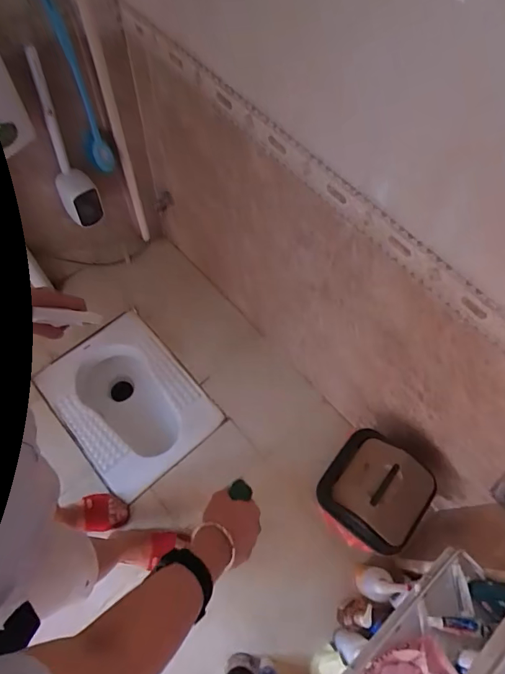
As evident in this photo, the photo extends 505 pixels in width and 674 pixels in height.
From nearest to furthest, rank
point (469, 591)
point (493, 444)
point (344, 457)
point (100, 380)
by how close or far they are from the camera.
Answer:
point (469, 591) < point (493, 444) < point (344, 457) < point (100, 380)

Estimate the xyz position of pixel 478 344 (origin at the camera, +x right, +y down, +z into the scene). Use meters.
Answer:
(0.368, 0.012, 0.703)

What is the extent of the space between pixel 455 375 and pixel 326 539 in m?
0.628

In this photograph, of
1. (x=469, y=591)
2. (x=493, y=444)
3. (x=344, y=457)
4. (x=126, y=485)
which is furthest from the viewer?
(x=126, y=485)

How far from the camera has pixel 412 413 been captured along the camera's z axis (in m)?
0.981

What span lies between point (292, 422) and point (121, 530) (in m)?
0.570

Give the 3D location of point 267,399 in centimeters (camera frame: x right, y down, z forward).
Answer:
(4.6, 19.9, 137.9)

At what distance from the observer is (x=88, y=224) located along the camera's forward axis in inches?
49.40

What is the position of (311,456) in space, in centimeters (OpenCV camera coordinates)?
(17.1, 34.5, 125.0)

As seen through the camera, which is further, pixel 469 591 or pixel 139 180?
pixel 139 180

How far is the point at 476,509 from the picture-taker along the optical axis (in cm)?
117.7

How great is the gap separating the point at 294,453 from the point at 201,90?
3.129 feet

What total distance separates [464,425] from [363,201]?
19.56 inches

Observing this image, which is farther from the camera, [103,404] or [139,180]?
[103,404]

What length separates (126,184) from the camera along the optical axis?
129.8 cm

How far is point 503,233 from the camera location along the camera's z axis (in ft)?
2.008

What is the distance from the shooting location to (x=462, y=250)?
0.681 m

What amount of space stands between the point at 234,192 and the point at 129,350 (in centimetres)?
68.4

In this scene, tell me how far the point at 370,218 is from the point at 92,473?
1076 mm

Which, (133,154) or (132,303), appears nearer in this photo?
(133,154)

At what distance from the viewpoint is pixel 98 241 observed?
1.413m

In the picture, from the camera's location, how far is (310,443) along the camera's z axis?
1.273 meters

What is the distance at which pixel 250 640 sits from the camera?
109.7cm
